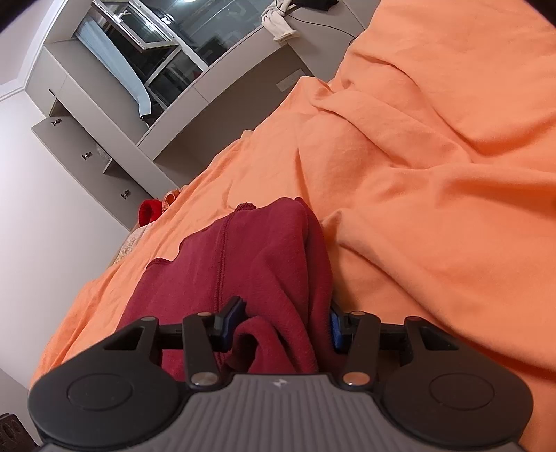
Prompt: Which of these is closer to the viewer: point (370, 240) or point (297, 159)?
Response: It's point (370, 240).

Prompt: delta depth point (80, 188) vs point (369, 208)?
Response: That's about 160.0 cm.

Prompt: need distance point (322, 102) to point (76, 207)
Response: Straight line: 224.9 cm.

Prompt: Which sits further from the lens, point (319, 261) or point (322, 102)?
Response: Point (322, 102) is more distant.

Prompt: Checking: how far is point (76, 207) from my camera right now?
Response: About 170.1 cm from the camera.

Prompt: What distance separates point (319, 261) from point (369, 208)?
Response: Roughly 6.7 cm.

